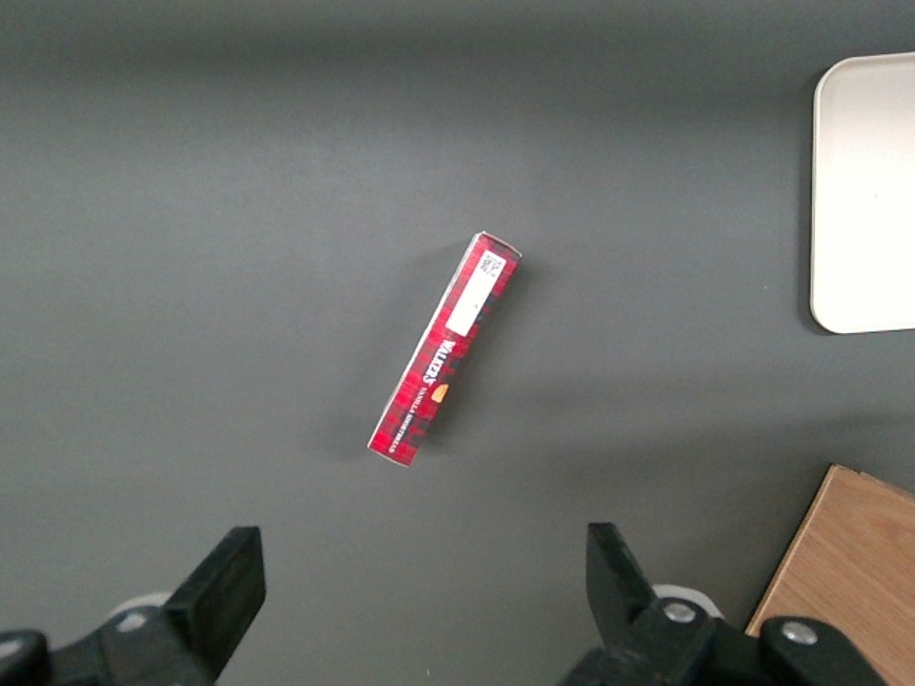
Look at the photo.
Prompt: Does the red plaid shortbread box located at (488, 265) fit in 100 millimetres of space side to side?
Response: yes

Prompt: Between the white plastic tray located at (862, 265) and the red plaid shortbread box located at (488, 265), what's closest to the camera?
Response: the red plaid shortbread box

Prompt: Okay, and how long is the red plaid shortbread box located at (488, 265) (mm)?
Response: about 217 millimetres

